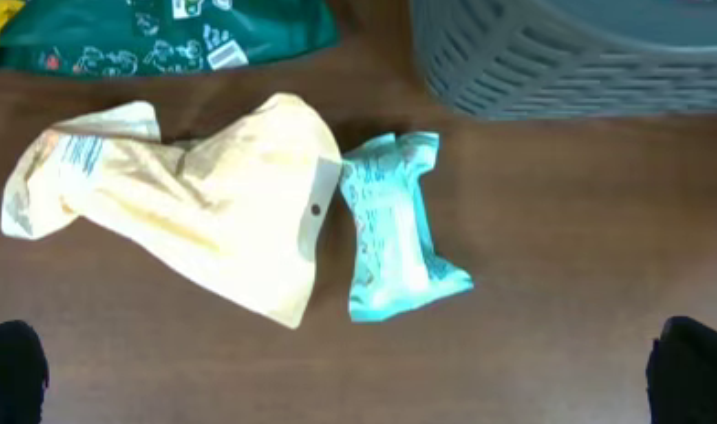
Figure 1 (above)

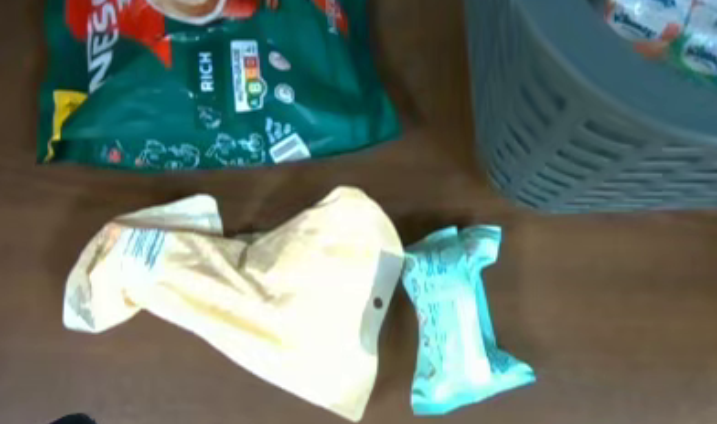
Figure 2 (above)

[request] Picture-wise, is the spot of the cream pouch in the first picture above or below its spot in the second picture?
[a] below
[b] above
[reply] [b]
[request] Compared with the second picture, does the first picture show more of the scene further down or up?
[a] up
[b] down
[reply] [b]
